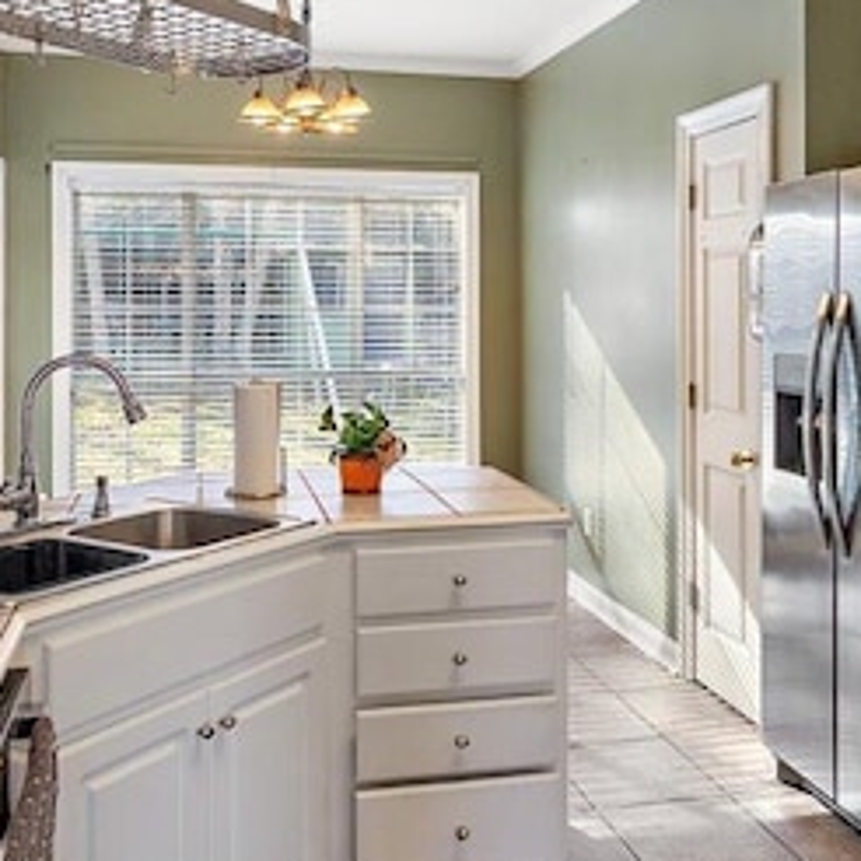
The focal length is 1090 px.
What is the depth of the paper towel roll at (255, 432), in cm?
257.6
